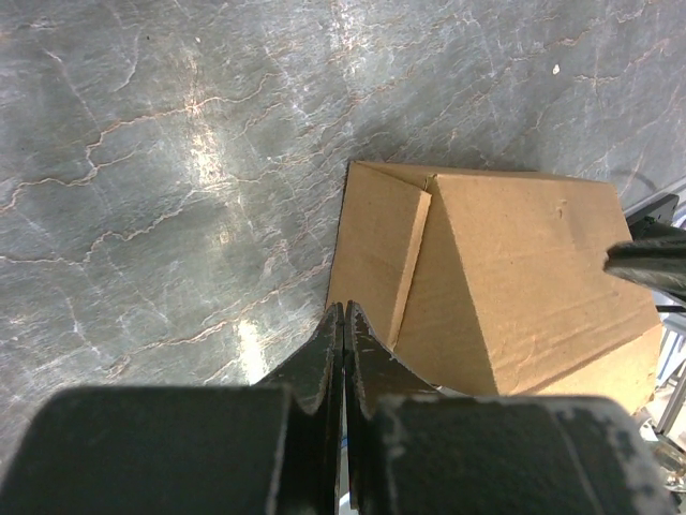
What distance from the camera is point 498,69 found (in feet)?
0.78

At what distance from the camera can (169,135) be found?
0.15 m

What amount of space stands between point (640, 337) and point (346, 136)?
0.20 m

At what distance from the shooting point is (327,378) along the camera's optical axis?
0.273 ft

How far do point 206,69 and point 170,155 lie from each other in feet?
0.11

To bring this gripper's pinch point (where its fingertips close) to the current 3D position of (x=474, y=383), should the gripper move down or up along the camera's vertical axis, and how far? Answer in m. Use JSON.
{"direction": "down", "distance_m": 0.027}

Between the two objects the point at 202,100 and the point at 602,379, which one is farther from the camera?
the point at 602,379

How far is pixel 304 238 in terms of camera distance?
7.93 inches

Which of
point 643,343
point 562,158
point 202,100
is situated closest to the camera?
point 202,100

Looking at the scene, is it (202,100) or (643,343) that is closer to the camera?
(202,100)

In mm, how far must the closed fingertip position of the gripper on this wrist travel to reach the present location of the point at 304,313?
74

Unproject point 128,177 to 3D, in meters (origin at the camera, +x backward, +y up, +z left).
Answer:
(-0.145, 0.028, 0.077)

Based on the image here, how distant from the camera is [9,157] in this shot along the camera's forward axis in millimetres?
124

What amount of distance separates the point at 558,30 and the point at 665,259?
0.16 meters

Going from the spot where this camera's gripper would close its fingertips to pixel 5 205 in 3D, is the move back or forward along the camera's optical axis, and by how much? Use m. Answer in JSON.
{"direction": "back", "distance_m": 0.021}

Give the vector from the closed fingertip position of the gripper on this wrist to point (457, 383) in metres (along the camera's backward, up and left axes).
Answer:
(-0.014, -0.029, -0.044)

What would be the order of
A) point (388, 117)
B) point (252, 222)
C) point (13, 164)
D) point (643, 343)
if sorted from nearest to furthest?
point (13, 164)
point (252, 222)
point (388, 117)
point (643, 343)

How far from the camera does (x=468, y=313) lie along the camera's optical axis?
15.7 cm

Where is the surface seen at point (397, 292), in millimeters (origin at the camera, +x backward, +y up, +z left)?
(-177, -14, -20)

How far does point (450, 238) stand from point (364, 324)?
58 mm

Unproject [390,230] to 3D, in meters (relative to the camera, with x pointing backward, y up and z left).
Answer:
(-0.177, 0.012, -0.017)

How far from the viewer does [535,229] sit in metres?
0.20

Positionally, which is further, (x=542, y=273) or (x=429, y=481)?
(x=542, y=273)

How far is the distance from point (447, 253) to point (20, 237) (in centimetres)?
14.6

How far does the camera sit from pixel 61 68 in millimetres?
123

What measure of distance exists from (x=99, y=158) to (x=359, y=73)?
0.361ft

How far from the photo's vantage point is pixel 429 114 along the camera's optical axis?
0.22 meters
